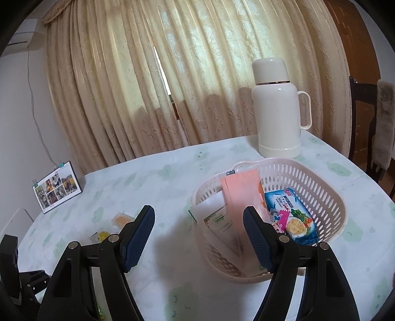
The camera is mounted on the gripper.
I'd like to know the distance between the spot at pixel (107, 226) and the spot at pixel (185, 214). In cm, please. roughly 19.1 centimeters
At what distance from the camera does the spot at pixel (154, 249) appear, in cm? roughly 21.0 centimeters
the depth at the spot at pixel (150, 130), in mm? roughly 961 millimeters
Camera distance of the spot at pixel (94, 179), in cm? roughly 55.2 centimeters
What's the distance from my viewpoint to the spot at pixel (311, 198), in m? roughly 0.160 meters
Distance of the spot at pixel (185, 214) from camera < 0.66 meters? yes
